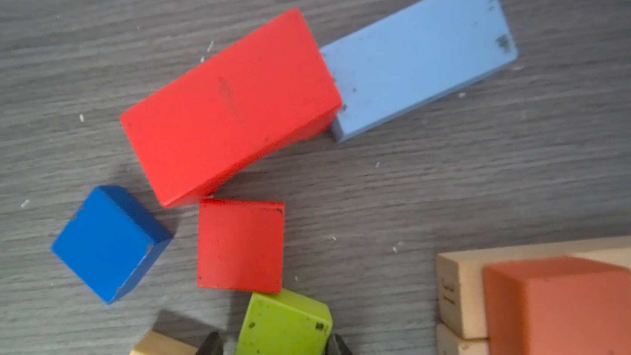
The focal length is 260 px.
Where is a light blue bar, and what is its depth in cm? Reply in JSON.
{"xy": [415, 53], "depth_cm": 8.3}
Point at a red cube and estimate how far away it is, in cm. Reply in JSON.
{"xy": [241, 245], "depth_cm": 8.9}
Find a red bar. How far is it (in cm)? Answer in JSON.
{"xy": [229, 107], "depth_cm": 7.4}
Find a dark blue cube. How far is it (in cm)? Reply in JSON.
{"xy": [112, 242], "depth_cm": 9.4}
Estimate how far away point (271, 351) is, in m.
0.09
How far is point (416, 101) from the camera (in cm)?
8.3
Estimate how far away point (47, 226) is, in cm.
11.2
